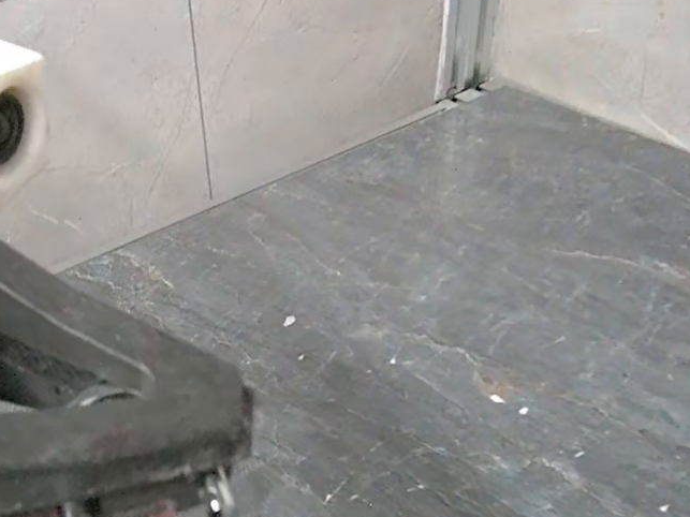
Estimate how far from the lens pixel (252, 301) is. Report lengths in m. Pixel (252, 301) sits about 0.497m away.
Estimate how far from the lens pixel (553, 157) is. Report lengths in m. Pixel (553, 157) sits about 0.634m away.
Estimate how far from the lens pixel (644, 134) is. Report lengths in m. Pixel (644, 134) sits about 0.677m away.
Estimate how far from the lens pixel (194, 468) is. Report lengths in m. Pixel (194, 468) sits about 0.105m away.
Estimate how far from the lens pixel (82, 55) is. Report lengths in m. Pixel (82, 55) sits about 0.550m away.
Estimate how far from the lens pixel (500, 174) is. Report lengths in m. Pixel (500, 174) sits about 0.618m away.
